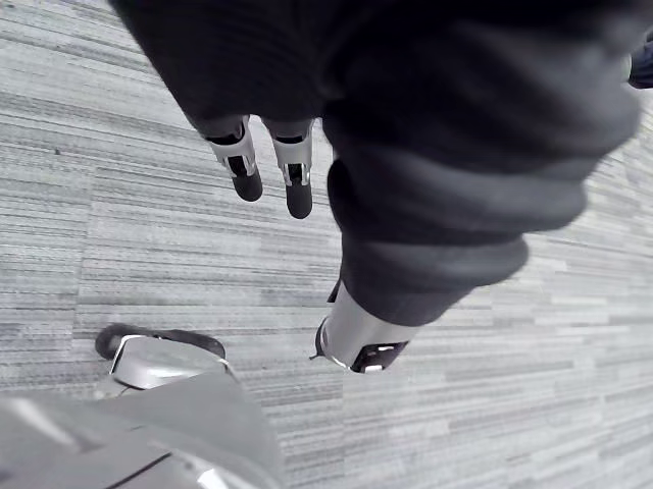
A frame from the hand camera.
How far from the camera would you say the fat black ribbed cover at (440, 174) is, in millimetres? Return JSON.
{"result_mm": 58}

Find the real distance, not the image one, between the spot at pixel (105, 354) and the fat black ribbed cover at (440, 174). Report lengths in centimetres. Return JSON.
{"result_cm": 62.6}

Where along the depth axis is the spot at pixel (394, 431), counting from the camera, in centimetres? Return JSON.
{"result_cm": 72.5}

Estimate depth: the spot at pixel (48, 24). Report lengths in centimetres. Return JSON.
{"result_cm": 53.0}

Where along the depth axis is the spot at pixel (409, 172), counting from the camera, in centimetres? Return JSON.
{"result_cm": 5.9}

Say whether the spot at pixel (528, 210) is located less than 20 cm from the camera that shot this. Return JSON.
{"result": true}

